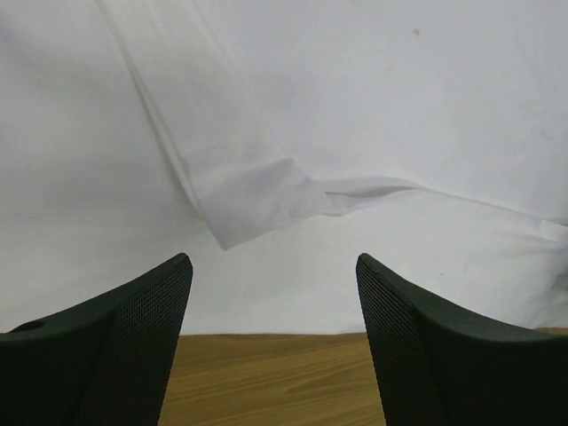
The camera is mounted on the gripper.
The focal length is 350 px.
Looking at this photo, what's the depth of the spot at [240, 139]?
A) 20 cm
B) 40 cm
A
Looking at this photo, what's the depth of the spot at [438, 237]?
A) 50 cm
B) 30 cm
B
Looking at this photo, what's the depth of the spot at [62, 386]?
A) 7 cm
B) 4 cm
C) 15 cm
D) 10 cm
A
Looking at this photo, what's the depth of the spot at [112, 269]?
A) 7 cm
B) 12 cm
C) 20 cm
C
